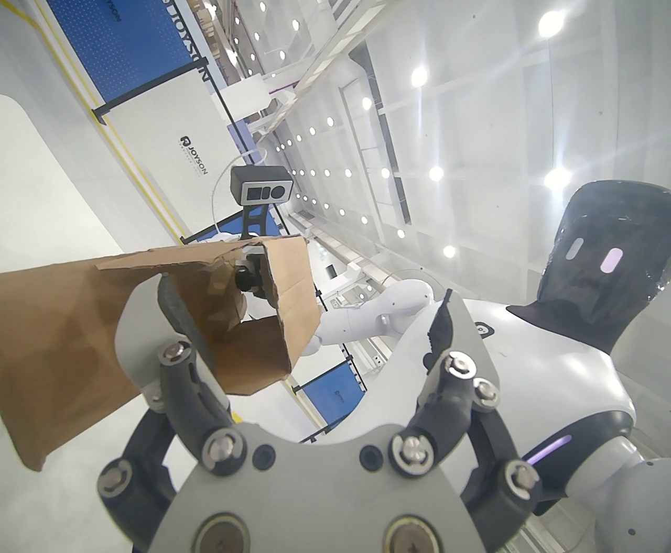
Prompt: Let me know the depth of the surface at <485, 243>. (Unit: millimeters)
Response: 4522 mm or so.

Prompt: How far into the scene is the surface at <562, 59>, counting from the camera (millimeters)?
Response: 2596 mm or so.

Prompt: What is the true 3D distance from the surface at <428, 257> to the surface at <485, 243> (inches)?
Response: About 55.5 in, straight-line.

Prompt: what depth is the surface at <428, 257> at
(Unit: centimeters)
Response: That's 582.6 cm.

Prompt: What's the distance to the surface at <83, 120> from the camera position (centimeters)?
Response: Somewhere near 186.7 cm.

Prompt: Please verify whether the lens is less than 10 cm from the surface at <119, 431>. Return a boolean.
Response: false

